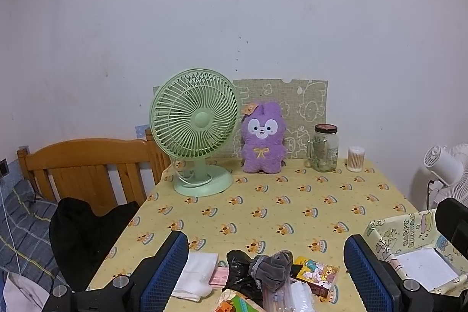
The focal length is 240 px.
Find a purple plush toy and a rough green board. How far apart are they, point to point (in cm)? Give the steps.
Purple plush toy: at (263, 151), depth: about 69.8 cm
Rough green board: at (302, 99), depth: about 75.0 cm
Difference in the image plane: about 21.8 cm
Depth difference = 75.0 - 69.8 = 5.2 cm
Distance = sqrt(difference in the image plane^2 + depth difference^2) = sqrt(21.8^2 + 5.2^2) = 22.4 cm
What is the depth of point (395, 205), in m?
0.529
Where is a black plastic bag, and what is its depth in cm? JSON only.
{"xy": [238, 281], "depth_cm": 31.6}
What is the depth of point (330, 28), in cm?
65.2
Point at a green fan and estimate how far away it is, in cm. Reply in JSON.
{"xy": [193, 110], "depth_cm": 48.0}
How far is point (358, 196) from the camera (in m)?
0.584
